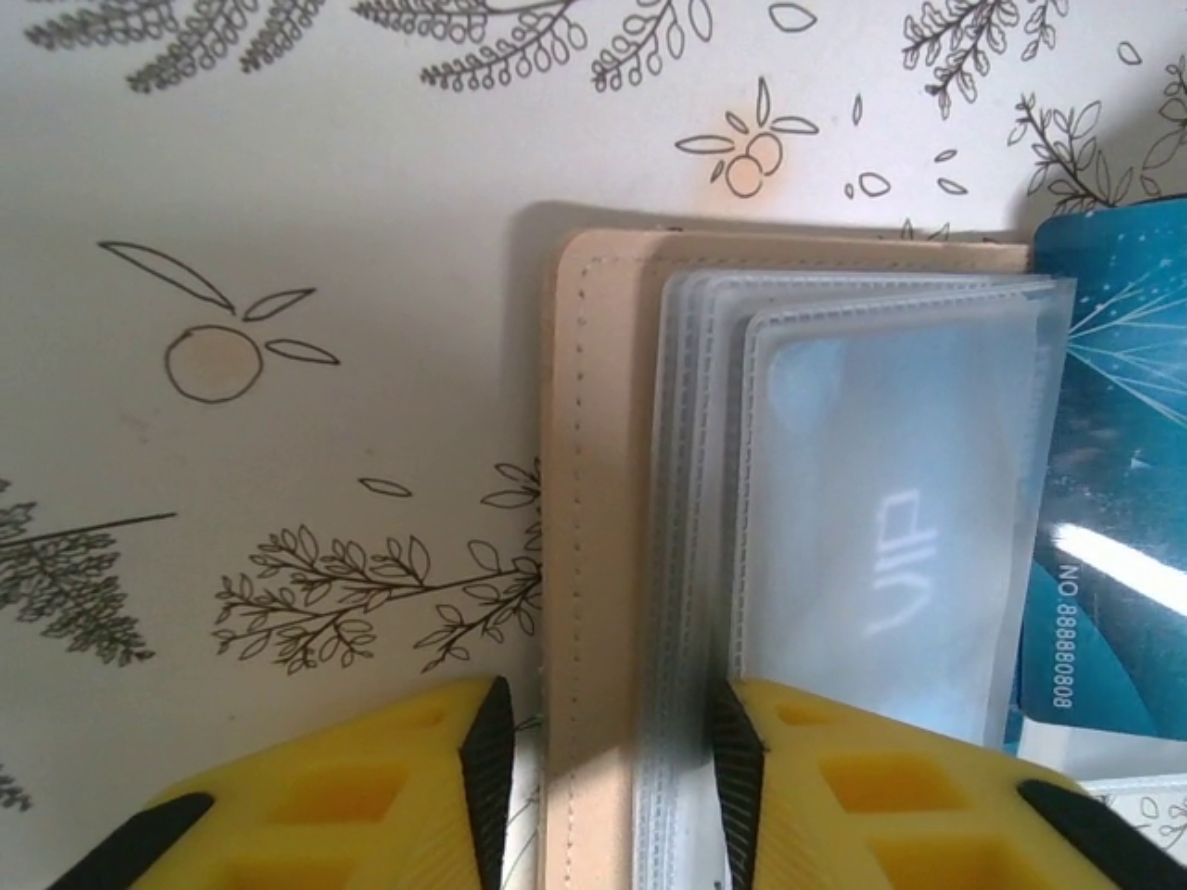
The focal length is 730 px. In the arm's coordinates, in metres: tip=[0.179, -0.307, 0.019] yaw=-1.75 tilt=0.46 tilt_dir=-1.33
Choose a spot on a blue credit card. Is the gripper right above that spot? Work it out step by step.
Blue credit card: pixel (1113, 427)
Going straight down, the gripper lands at: (613, 710)
Offset right in the picture ≈ 0.079 m
Offset up in the picture ≈ 0.032 m
Picture right, in the arm's axes = (cos(yaw), sin(yaw)) = (cos(-1.75), sin(-1.75)) = (-0.178, -0.984)
Picture up, in the arm's axes = (-sin(yaw), cos(yaw)) = (0.984, -0.178)
Move = offset right × picture right + offset up × picture up = 0.079 × (-0.178, -0.984) + 0.032 × (0.984, -0.178) = (0.017, -0.083) m
Goal = tip + move = (0.179, -0.307) + (0.017, -0.083) = (0.196, -0.390) m
Distance to move = √(0.017² + (-0.083)²) = 0.085 m
Lined up (within 0.02 m)? 0.085 ≥ 0.02, so no
